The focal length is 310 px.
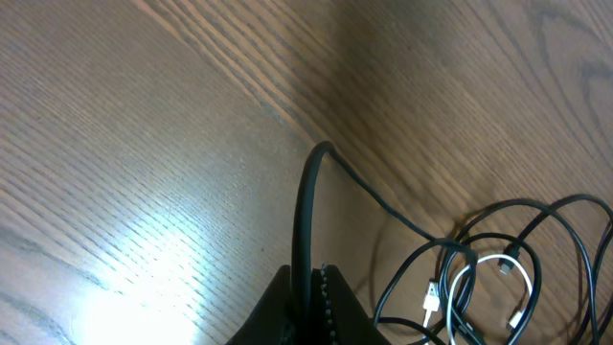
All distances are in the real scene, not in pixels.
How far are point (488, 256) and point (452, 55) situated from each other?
0.662 feet

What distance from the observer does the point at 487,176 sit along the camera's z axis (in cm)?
30.8

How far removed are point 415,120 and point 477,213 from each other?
4.50 inches

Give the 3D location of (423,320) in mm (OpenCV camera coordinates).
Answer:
(113, 145, 304)

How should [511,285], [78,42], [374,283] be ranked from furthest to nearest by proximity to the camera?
[511,285] → [374,283] → [78,42]

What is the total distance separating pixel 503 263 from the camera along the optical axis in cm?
31.7

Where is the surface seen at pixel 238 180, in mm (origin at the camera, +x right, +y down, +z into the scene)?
(-59, 6, 261)

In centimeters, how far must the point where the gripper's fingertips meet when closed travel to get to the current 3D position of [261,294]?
19.4

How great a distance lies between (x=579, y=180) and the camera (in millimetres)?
330

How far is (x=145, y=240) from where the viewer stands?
9.82 inches

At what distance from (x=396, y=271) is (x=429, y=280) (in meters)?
0.038

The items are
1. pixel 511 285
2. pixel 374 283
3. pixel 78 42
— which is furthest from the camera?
pixel 511 285

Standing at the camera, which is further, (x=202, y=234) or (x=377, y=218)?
(x=377, y=218)

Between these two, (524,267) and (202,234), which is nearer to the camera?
(202,234)

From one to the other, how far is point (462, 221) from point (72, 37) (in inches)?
14.48

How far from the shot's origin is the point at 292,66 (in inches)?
10.36

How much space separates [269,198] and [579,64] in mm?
347

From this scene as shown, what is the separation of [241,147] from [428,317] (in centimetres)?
24.3

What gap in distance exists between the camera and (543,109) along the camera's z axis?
1.035 ft

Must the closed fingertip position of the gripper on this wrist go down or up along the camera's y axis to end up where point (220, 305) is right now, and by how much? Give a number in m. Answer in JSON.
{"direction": "down", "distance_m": 0.079}

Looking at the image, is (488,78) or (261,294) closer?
(261,294)

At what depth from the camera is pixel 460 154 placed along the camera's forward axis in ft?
0.984

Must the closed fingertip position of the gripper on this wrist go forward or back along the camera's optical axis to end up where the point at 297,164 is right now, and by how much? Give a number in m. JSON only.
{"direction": "forward", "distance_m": 0.174}

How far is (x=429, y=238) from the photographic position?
299mm

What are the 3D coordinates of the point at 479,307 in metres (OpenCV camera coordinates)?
(0.174, 0.137, 0.316)

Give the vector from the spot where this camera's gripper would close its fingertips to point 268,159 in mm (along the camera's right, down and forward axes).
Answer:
(-33, -45, 169)

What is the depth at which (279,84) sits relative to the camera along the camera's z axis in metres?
0.262
